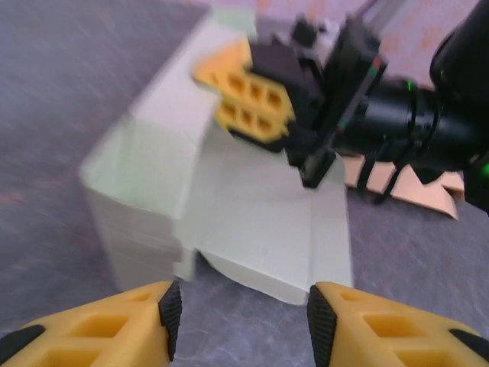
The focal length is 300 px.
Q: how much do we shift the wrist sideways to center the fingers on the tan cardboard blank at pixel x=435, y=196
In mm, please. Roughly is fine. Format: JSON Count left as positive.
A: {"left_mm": -258}
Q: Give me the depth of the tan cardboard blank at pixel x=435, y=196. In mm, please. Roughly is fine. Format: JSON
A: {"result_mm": 402}
